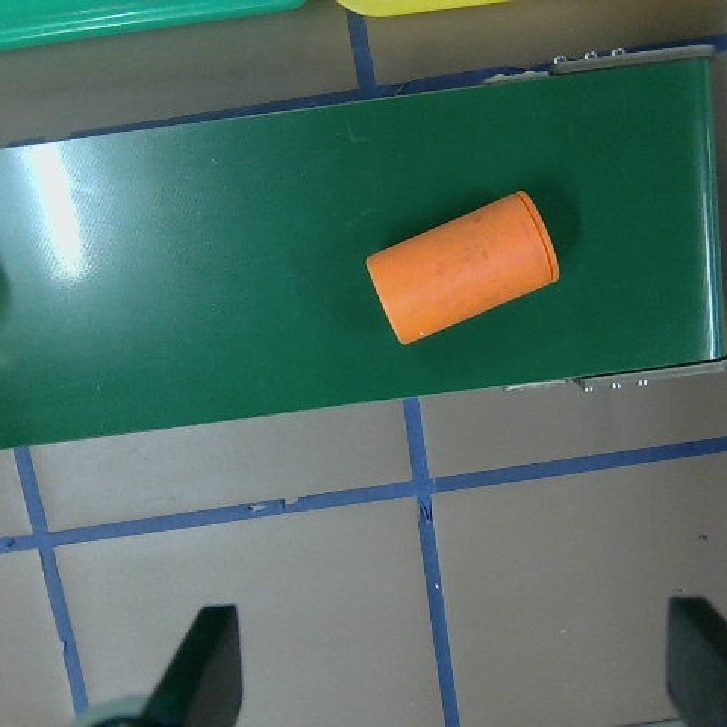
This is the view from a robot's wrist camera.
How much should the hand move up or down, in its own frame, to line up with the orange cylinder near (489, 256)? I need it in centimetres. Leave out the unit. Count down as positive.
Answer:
-8.8
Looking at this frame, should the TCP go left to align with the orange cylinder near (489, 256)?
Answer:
no
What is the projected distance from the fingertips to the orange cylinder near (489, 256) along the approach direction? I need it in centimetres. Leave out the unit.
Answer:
17.8
